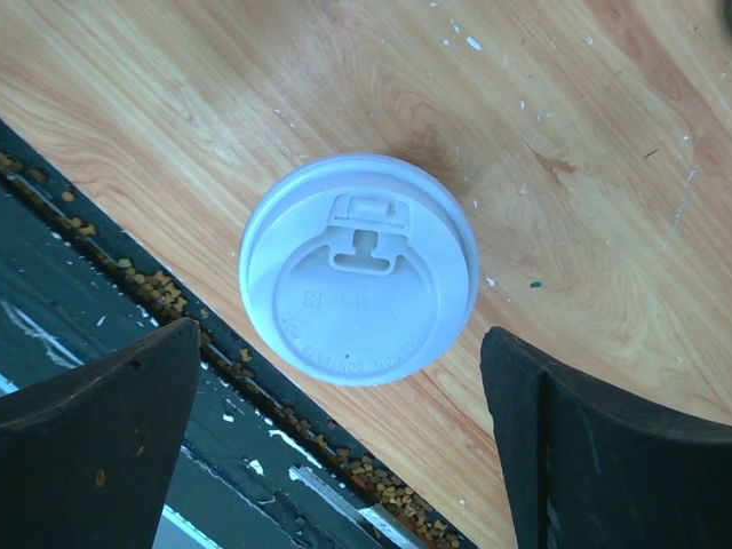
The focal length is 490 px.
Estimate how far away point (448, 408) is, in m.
0.313
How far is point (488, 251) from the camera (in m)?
0.274
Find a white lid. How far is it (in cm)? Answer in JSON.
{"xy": [358, 251], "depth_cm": 17.2}
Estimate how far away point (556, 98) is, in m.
0.243
